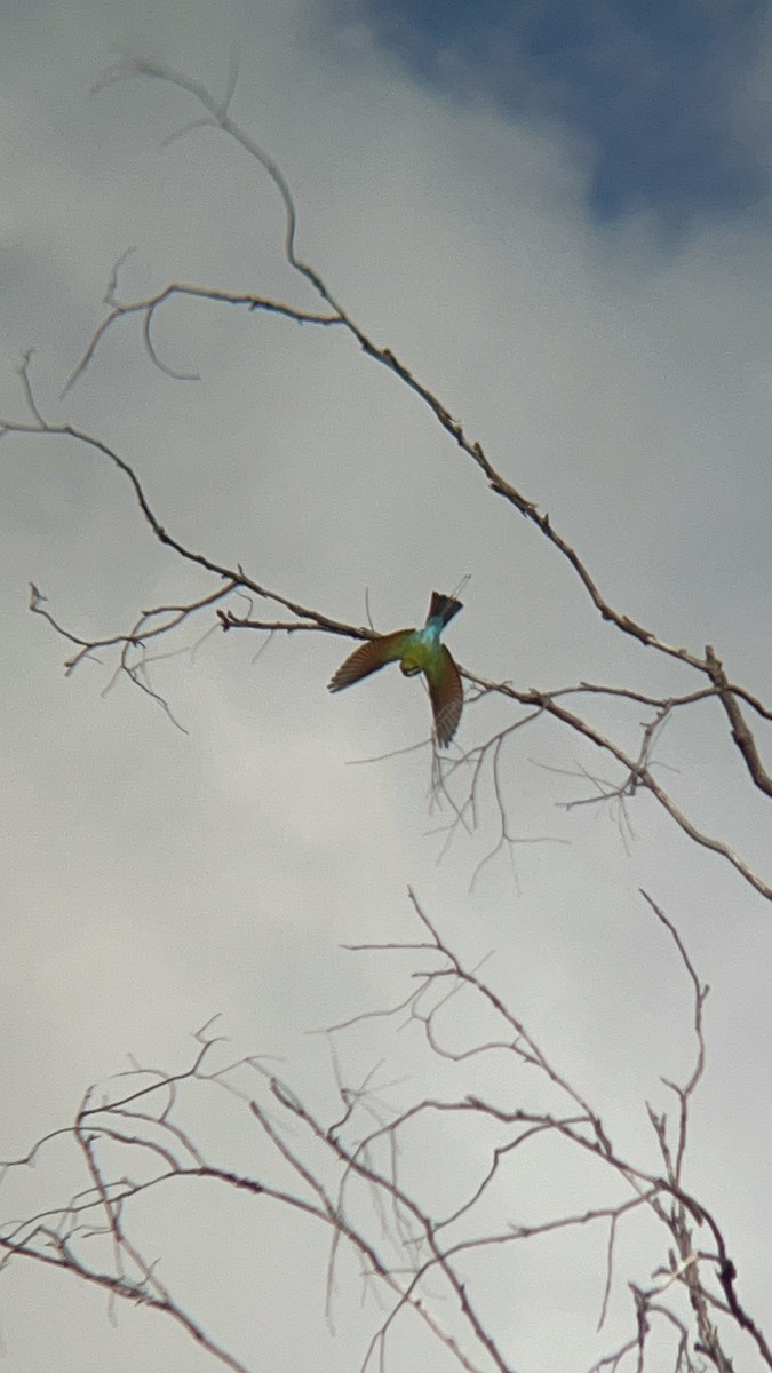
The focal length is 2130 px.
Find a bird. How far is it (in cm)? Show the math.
Location: (415, 661)
Opposite edges: (368, 639), (463, 691)
Span in the image = sqrt((463 - 368)^2 + (691 - 639)^2) = 108 px
Real span: about 14.5 cm
Depth = focal length * real span / span in the image = 2130 * 14.5 / 108 = 286.0 cm
